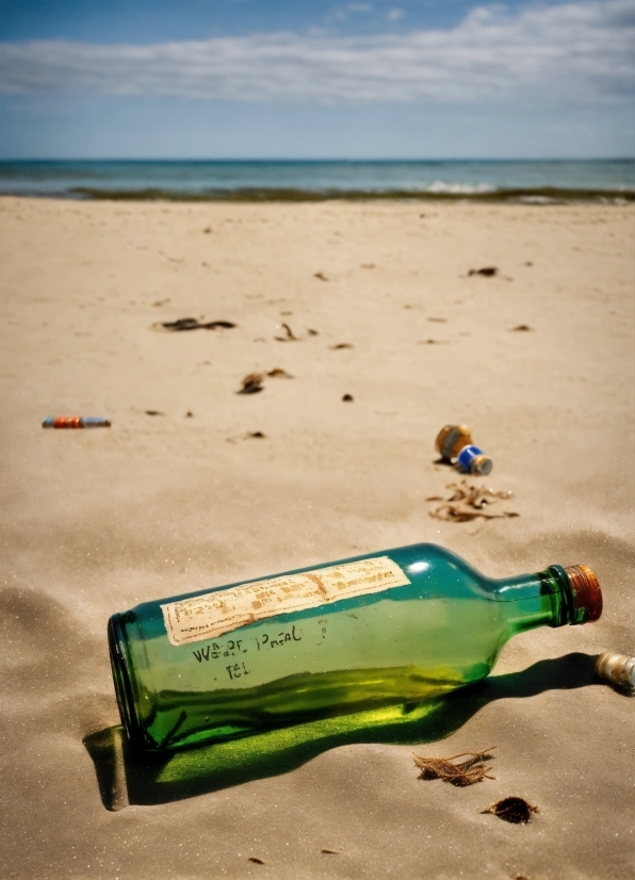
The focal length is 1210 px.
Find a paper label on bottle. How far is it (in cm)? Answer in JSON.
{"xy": [276, 599], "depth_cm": 68.0}
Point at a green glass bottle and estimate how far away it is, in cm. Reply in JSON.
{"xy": [326, 641], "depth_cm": 67.9}
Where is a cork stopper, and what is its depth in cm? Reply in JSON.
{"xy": [584, 593], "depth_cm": 70.4}
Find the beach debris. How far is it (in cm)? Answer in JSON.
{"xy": [469, 503], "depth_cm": 95.9}
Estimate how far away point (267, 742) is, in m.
0.68
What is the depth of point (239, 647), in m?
0.67
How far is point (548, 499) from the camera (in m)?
0.96
